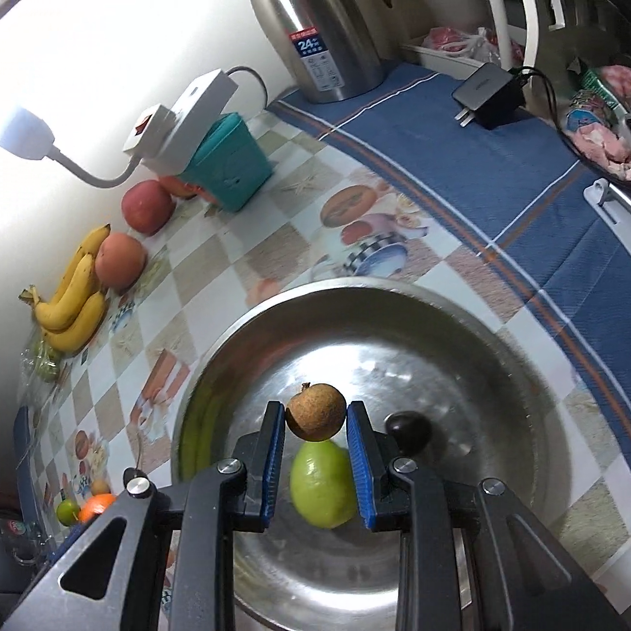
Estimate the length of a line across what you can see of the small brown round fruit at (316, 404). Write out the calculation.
Actual size ~ 2.5 cm
Edge pixels: (315, 441), (317, 383)
Apparent size = sqrt((317 - 315)**2 + (441 - 383)**2) = 58 px
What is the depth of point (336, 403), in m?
0.118
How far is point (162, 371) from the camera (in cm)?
26.4
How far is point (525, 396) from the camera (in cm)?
11.6
